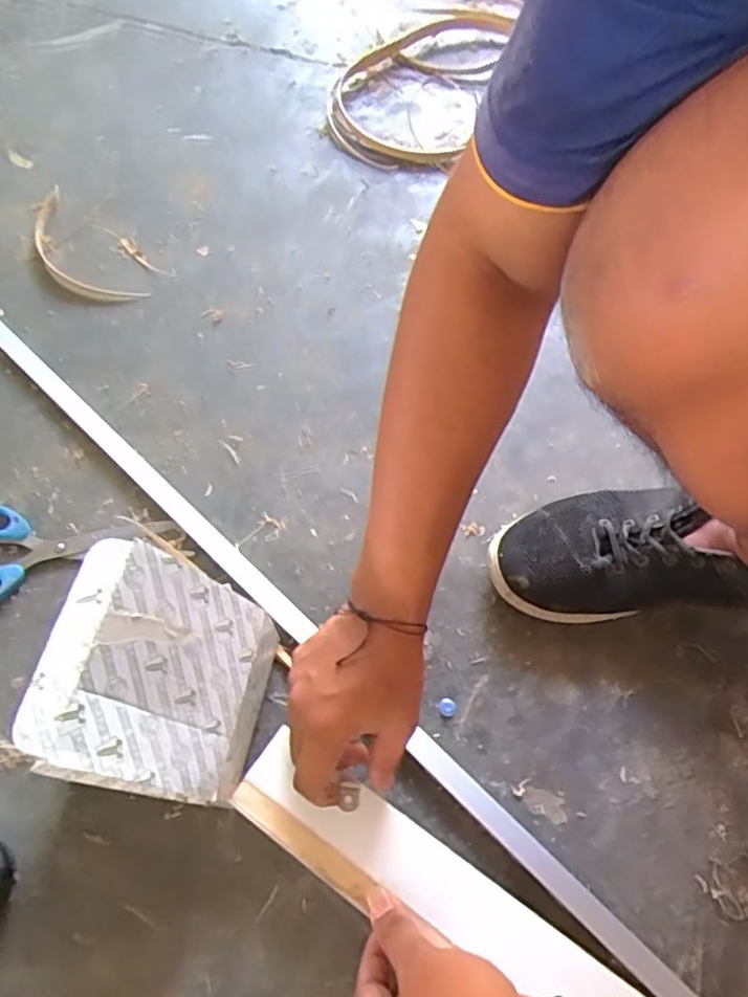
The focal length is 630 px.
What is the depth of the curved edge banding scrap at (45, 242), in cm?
67.6
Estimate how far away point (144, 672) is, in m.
0.36
